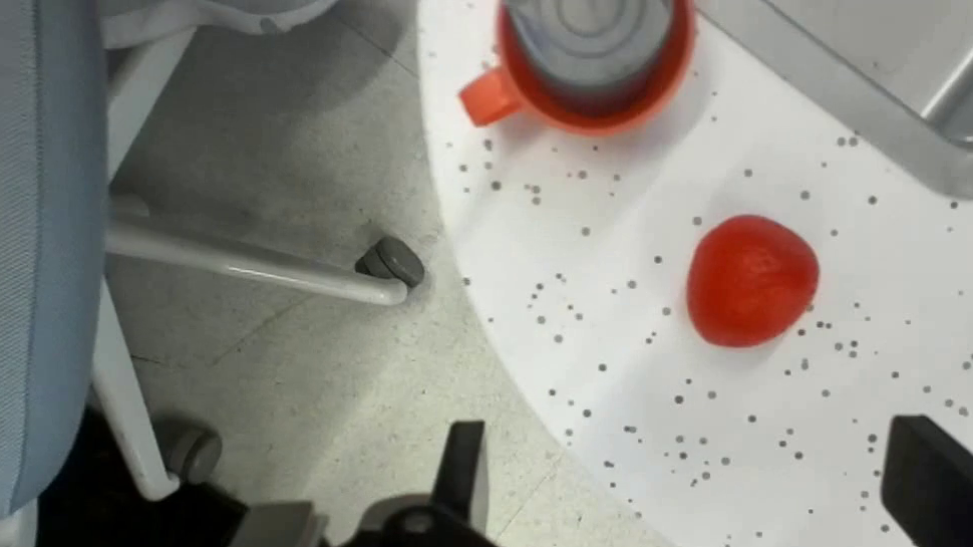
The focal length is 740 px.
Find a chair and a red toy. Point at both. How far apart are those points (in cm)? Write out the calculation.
Chair: at (5, 251), depth ≈ 40.1 cm
Red toy: at (751, 283), depth ≈ 24.5 cm
Gap in the image plane ≈ 36.9 cm
Depth gap = 40.1 − 24.5 = 15.6 cm
Distance = √(gap in the image plane² + depth gap²) = √(36.9² + 15.6²) = 40.1 cm
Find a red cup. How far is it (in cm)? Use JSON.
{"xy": [590, 122], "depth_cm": 22.0}
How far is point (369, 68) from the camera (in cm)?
81.6
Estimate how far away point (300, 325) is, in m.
0.898
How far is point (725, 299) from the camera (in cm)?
24.9
